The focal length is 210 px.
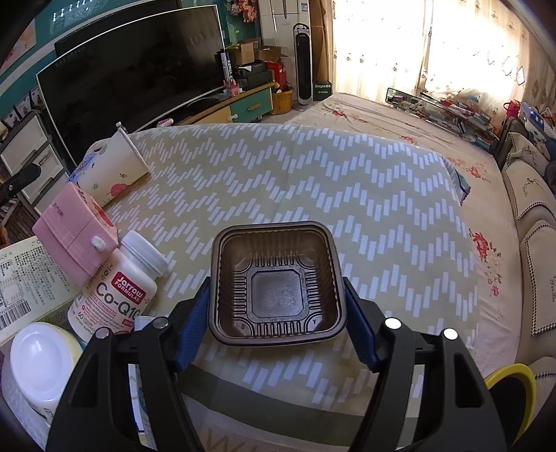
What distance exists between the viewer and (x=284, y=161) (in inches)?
7.85

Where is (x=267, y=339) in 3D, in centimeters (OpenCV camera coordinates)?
(-0.4, 5.1, 8.9)

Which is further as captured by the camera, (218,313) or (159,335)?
(218,313)

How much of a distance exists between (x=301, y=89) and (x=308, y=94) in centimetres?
10.1

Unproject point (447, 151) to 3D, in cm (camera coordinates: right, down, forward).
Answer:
(127.4, -56.3, 113.7)

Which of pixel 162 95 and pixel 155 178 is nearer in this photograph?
pixel 155 178

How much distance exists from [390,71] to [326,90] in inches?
31.88

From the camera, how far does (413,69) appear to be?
4.724 ft

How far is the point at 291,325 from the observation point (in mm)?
99

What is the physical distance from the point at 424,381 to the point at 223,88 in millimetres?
2014

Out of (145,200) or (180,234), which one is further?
(145,200)

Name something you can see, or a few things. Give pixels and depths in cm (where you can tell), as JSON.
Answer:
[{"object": "cup", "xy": [111, 170], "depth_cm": 18.4}, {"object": "white jar", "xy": [38, 364]}, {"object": "printed cardboard box", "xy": [27, 282]}, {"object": "table", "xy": [312, 181], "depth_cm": 18.6}, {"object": "brown plastic tray", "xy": [278, 282], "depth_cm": 11.2}, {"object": "yellow-rimmed bin", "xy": [511, 386]}]

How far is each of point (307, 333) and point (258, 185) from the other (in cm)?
14.0

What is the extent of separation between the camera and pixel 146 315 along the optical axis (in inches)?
4.97

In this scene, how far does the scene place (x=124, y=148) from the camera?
187mm

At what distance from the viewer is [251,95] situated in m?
1.561

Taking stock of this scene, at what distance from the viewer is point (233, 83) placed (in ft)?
4.855

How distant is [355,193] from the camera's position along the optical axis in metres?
0.171
